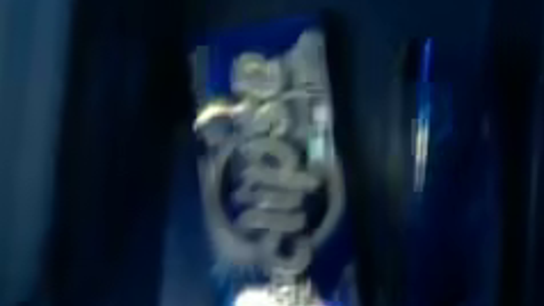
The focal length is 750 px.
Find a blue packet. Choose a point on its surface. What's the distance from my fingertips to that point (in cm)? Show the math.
Where the fingertips would meet: pixel (340, 291), depth ~ 9.9 cm
Blue packet: pixel (275, 202), depth ~ 17.0 cm
Forward = object depth - fingertip depth = 17.0 - 9.9 = 7.1 cm
Right of the fingertips ~ -1.5 cm
Down from the fingertips ~ 0.1 cm
Straight-line distance = sqrt(forward**2 + right**2 + down**2) = sqrt(7.1**2 + (-1.5)**2 + 0.1**2) = 7.3 cm
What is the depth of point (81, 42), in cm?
12.4
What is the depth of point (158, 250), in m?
0.183
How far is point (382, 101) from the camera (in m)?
0.193
